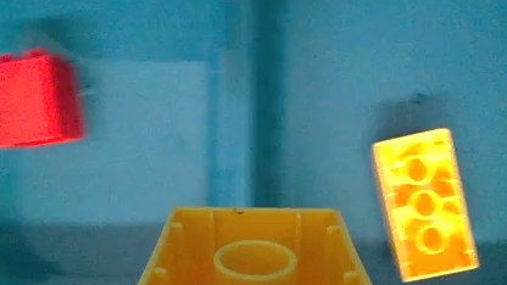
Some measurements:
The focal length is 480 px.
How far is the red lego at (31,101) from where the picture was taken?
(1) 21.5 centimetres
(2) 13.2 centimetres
1
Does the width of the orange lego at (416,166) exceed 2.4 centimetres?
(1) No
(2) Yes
2
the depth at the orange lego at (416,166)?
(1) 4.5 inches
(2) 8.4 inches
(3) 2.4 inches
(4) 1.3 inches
2
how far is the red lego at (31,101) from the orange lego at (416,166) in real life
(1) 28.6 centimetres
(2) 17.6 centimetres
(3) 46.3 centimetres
2
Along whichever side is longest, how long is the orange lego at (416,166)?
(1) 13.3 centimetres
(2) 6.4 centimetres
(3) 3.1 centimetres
2
